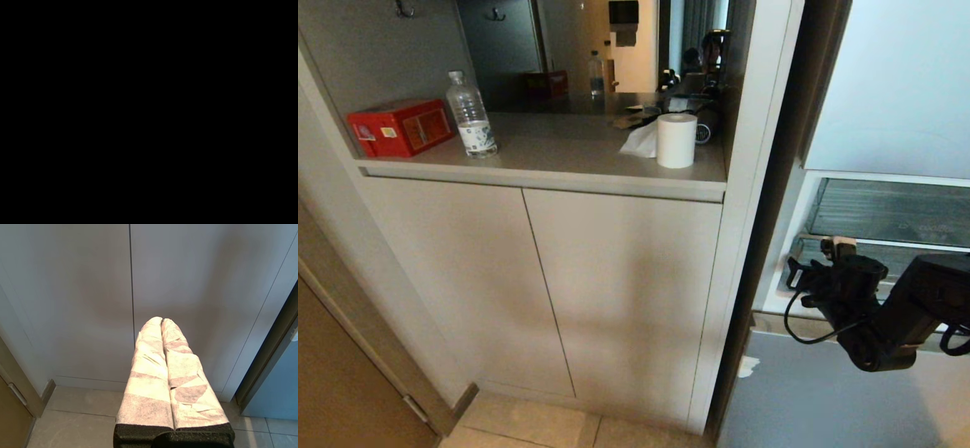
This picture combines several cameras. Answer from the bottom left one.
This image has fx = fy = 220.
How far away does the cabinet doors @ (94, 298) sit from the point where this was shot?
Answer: Somewhere near 81.4 cm.
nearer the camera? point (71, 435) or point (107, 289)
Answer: Point (107, 289) sits closer.
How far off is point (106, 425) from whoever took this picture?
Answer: Approximately 114.6 cm.
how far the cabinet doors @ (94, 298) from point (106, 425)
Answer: About 70.3 cm.
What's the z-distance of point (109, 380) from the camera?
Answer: Roughly 122.5 cm.
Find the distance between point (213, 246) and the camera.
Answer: Approximately 64.7 cm.
